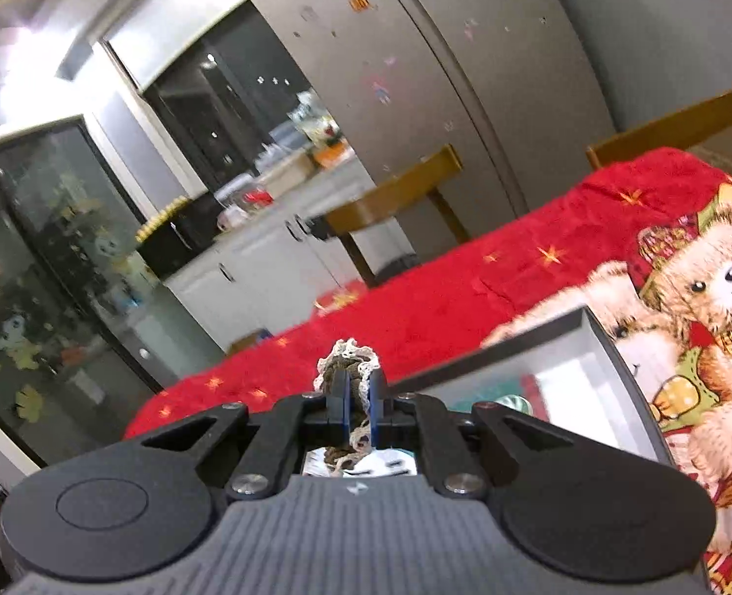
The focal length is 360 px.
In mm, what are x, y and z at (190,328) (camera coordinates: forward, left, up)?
(2176, 1133, -206)

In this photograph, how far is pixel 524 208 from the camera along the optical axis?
47.49 inches

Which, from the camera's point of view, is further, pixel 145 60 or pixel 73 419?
pixel 145 60

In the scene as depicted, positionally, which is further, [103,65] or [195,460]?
[103,65]

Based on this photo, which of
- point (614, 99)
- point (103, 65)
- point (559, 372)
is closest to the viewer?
point (559, 372)

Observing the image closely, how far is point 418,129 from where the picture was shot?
3.614ft

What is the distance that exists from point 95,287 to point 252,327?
3.133ft

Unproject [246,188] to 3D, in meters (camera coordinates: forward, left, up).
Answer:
(1.898, 0.666, 0.603)

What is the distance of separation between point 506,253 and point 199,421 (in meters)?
0.352

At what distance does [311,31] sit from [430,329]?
109.1 cm

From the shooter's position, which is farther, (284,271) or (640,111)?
(284,271)

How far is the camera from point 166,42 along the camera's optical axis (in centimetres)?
155.3

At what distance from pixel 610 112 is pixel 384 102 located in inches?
34.57

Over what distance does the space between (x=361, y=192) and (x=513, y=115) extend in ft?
2.511

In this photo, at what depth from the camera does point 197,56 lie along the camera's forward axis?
1651mm

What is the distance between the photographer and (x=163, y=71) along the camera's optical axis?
1674 mm

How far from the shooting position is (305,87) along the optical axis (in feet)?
5.700

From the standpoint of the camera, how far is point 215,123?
1896mm

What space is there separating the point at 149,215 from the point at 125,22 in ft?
4.523

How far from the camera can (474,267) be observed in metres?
0.383

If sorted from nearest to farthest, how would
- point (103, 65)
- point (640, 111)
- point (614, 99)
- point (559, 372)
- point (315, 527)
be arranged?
1. point (315, 527)
2. point (559, 372)
3. point (640, 111)
4. point (614, 99)
5. point (103, 65)

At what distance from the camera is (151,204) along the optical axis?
2.063 metres

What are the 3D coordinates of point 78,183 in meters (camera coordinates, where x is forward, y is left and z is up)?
(1.631, 1.746, 0.685)
